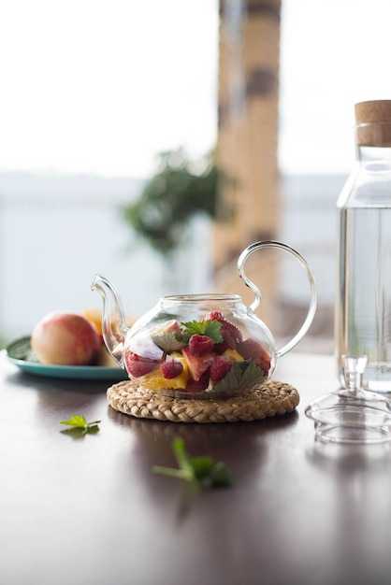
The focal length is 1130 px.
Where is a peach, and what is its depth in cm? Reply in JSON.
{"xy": [65, 339], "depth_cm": 126.7}
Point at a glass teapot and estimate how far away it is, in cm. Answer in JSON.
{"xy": [199, 338], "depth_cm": 101.8}
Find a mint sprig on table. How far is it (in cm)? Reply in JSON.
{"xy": [196, 469], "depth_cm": 85.4}
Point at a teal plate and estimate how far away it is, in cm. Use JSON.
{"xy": [73, 372], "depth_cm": 123.9}
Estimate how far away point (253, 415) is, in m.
1.035
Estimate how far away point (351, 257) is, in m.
1.186
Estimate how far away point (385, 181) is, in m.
1.164
